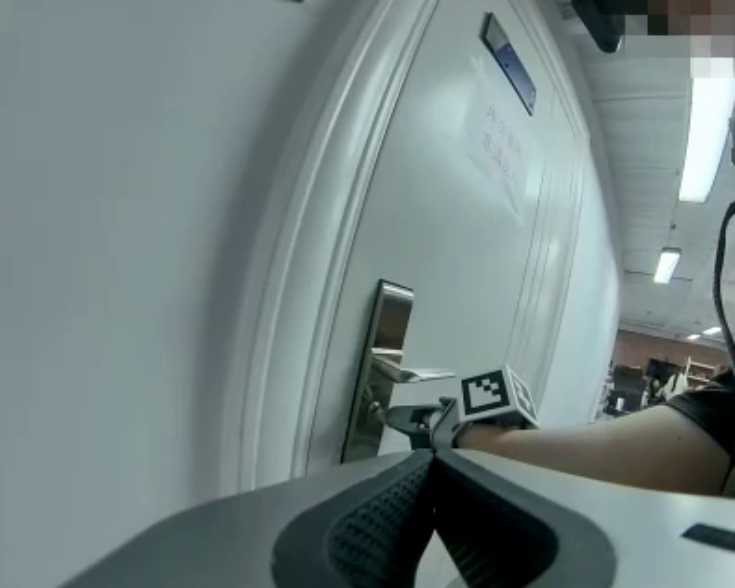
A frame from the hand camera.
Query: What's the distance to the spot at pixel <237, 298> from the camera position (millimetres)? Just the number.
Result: 292
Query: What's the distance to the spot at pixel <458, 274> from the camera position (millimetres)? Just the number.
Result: 531
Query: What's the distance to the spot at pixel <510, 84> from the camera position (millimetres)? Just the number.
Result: 562
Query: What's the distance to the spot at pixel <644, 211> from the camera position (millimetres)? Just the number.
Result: 1773
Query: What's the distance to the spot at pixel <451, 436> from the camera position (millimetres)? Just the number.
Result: 275
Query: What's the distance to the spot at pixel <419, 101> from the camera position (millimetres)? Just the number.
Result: 409
